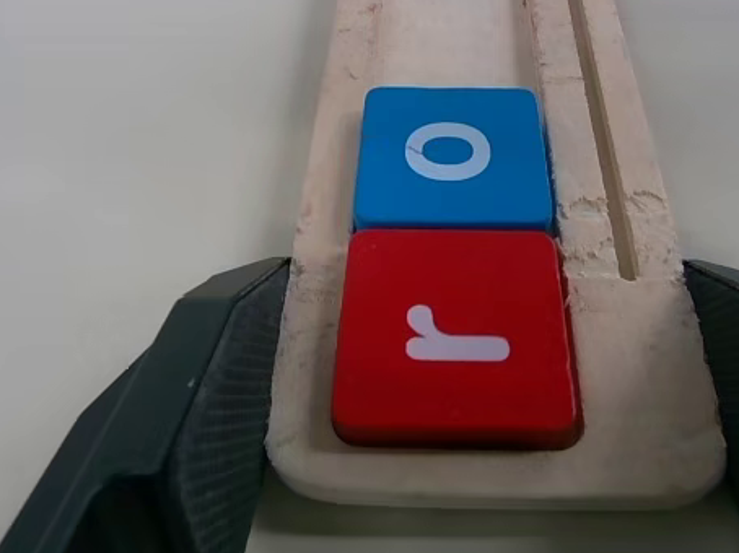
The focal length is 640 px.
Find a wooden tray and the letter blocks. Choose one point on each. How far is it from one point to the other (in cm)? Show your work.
Wooden tray: pixel (637, 384), depth: about 8.7 cm
Letter blocks: pixel (454, 239), depth: about 9.5 cm
Gap in the image plane: about 3.2 cm
Depth gap = 9.5 - 8.7 = 0.8 cm
Distance = sqrt(gap in the image plane^2 + depth gap^2) = sqrt(3.2^2 + 0.8^2) = 3.3 cm
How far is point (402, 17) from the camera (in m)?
0.14
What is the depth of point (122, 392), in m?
0.06
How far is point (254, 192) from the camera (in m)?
0.12
